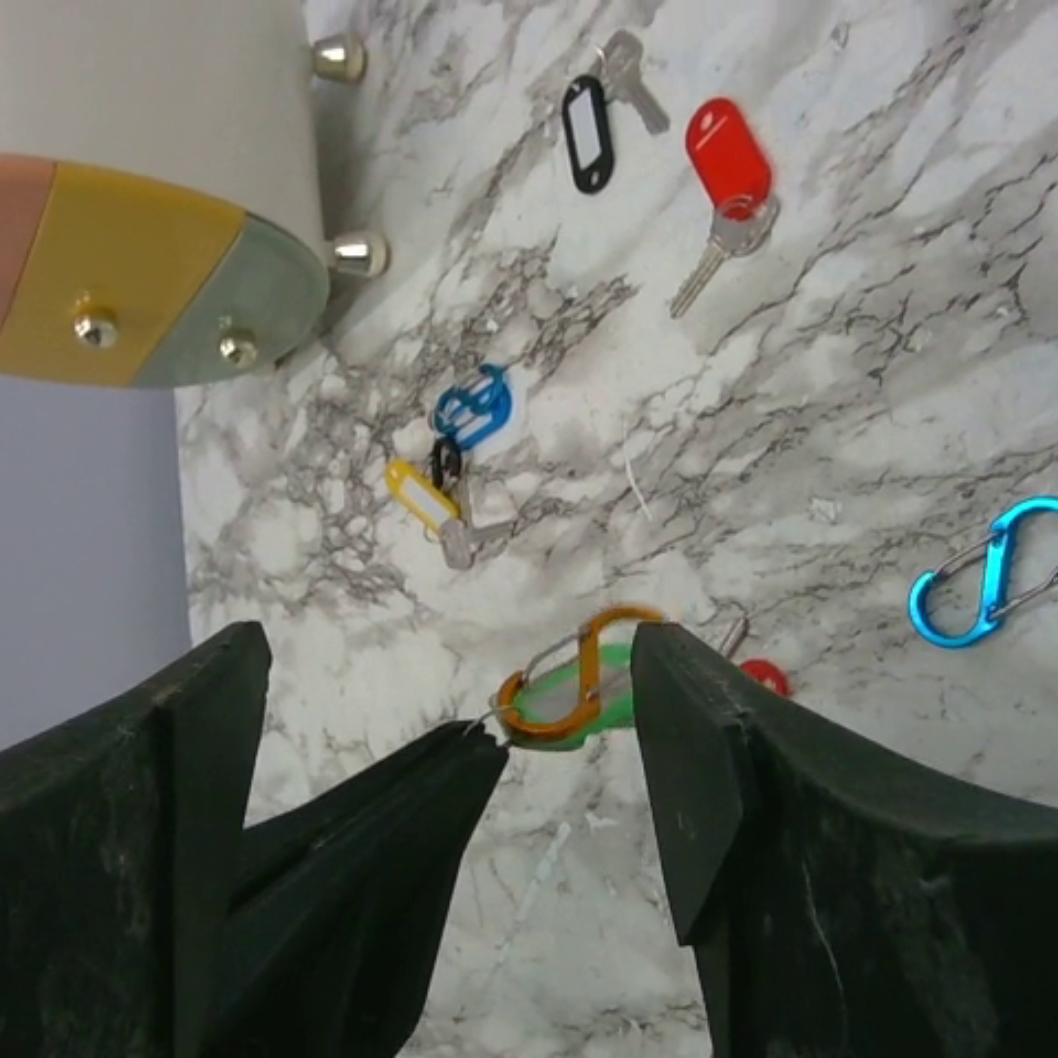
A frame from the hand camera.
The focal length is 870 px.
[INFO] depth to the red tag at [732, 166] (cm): 29
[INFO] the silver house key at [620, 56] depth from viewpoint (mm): 338
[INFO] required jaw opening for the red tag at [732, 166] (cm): 2
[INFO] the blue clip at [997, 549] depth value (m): 0.22
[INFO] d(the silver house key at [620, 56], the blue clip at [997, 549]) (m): 0.24
